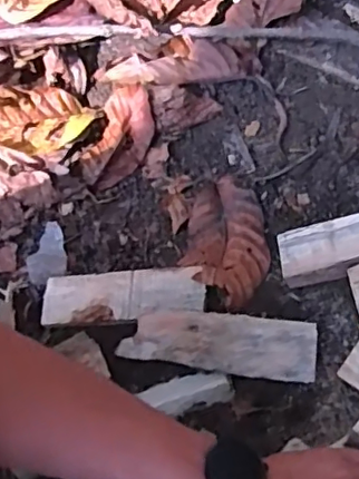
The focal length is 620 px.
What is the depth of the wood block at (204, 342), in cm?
53.9
